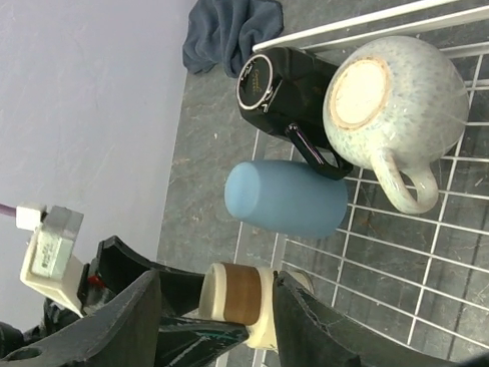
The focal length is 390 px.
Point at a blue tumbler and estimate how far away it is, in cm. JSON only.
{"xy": [279, 197], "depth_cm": 34.3}
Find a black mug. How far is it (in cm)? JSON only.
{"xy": [284, 81], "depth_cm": 31.7}
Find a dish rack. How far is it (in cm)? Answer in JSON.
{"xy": [442, 280], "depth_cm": 35.1}
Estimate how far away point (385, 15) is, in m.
0.253
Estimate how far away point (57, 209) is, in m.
0.281
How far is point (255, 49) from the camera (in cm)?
36.9
